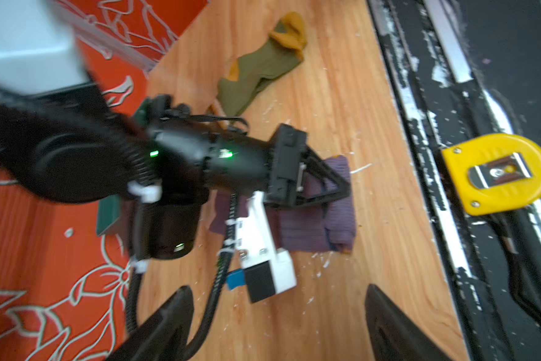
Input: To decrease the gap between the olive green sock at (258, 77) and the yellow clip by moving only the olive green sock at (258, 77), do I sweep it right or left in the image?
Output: Right
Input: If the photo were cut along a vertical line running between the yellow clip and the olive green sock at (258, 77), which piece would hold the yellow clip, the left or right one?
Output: Right
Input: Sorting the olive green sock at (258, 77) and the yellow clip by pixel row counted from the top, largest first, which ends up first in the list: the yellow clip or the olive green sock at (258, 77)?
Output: The yellow clip
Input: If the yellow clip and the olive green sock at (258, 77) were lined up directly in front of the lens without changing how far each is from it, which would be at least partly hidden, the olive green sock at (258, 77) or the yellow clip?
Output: The olive green sock
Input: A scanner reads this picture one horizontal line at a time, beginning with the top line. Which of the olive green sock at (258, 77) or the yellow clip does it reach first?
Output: The olive green sock
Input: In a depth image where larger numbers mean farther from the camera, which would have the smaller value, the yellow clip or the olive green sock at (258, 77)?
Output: The yellow clip
